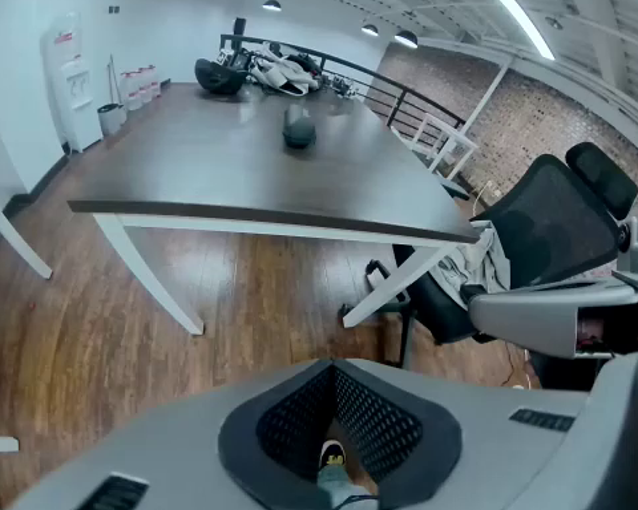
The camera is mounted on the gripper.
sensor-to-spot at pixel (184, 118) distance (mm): 362
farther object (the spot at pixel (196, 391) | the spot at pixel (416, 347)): spot at pixel (416, 347)
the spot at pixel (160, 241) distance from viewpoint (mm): 932
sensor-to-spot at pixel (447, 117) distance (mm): 2958
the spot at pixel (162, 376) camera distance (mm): 617
